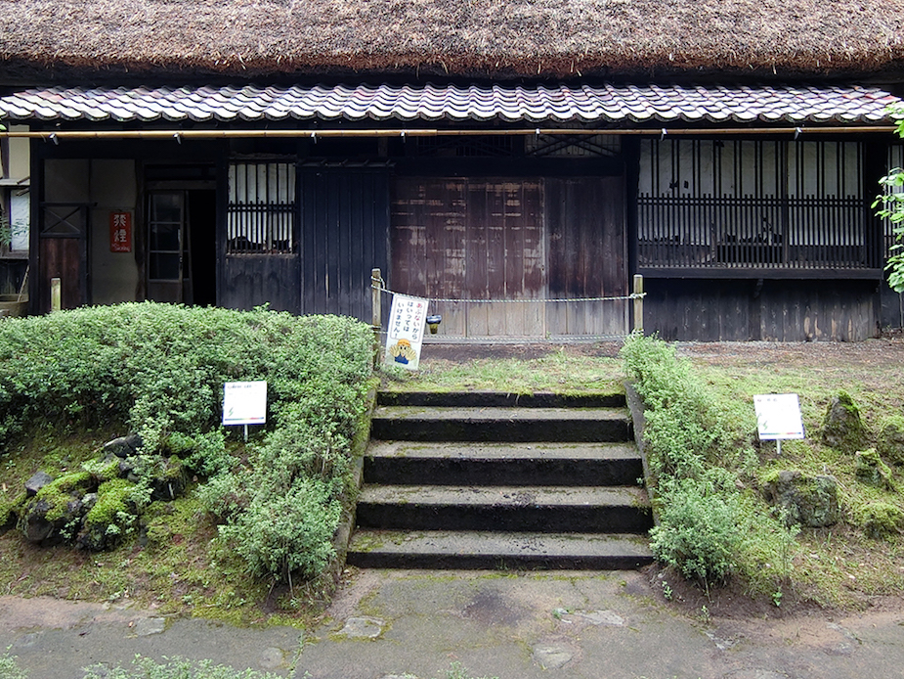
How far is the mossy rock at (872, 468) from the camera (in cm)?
435.4
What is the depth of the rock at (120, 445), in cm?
440.6
